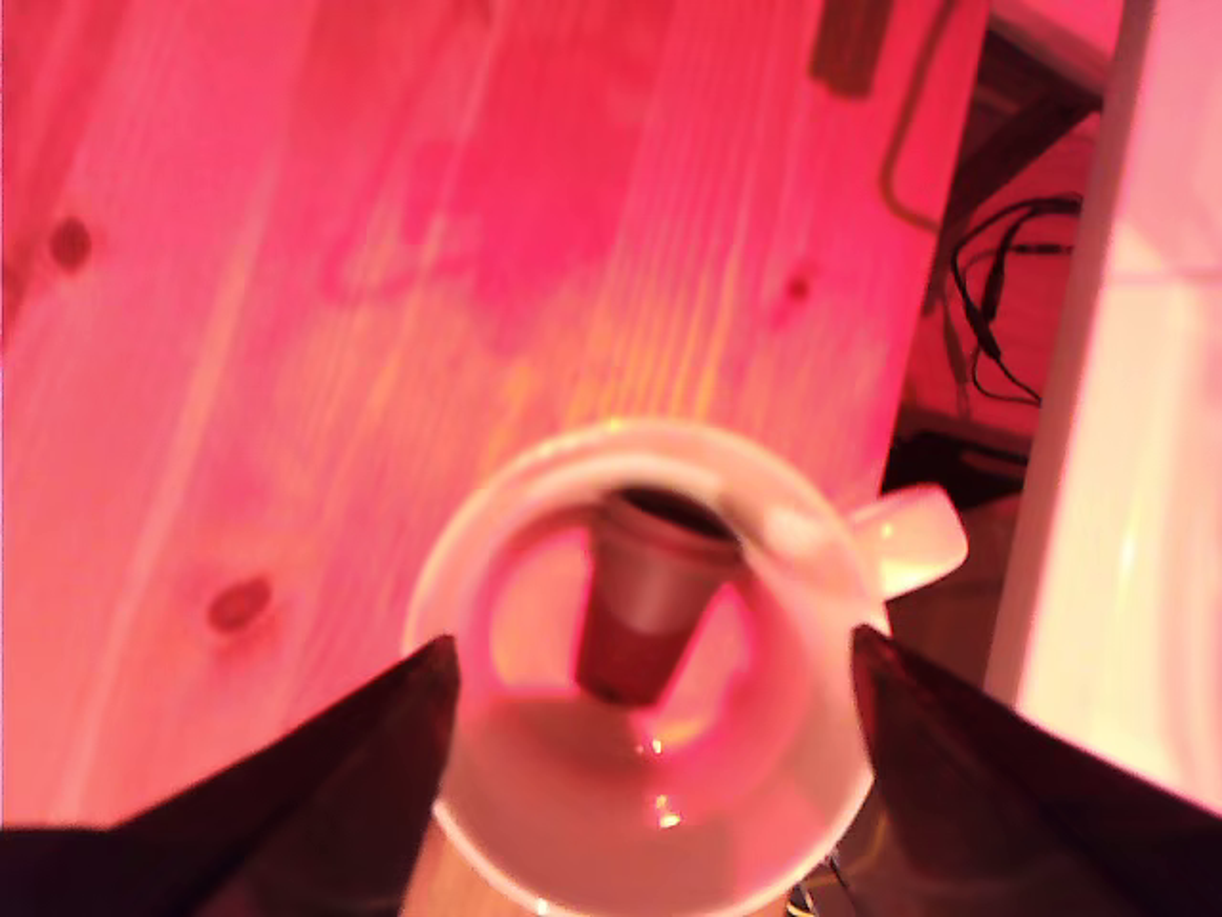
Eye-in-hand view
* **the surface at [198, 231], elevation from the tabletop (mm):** 0
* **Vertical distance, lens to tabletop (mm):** 229
